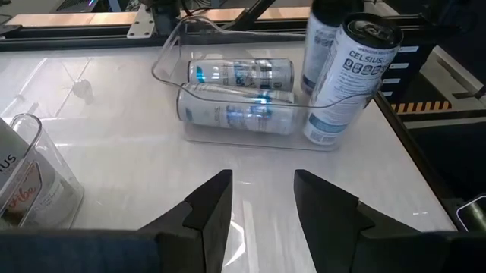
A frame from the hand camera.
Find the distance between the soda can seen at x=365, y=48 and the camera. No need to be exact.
9 in
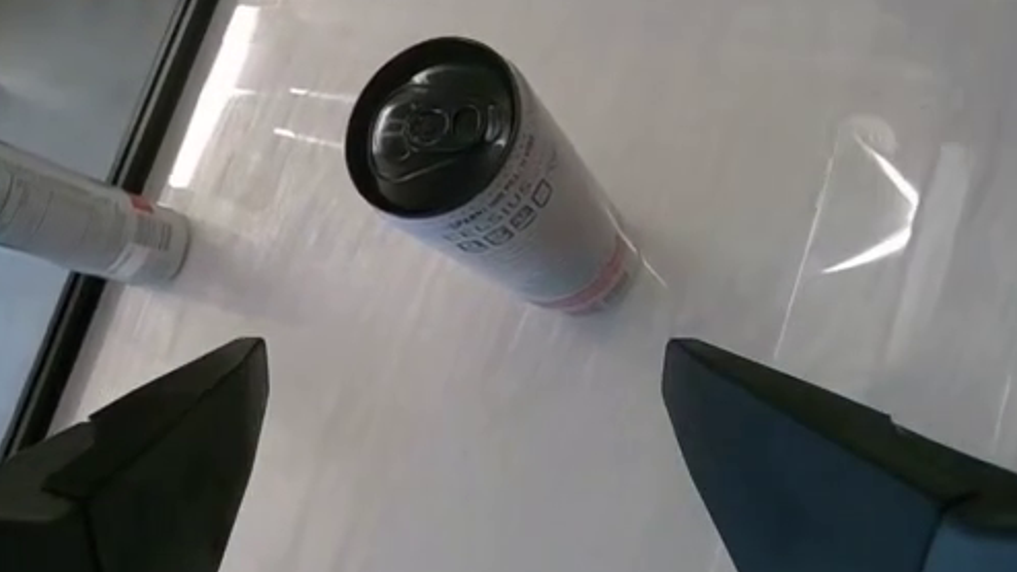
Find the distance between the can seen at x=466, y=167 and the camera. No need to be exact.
7 in
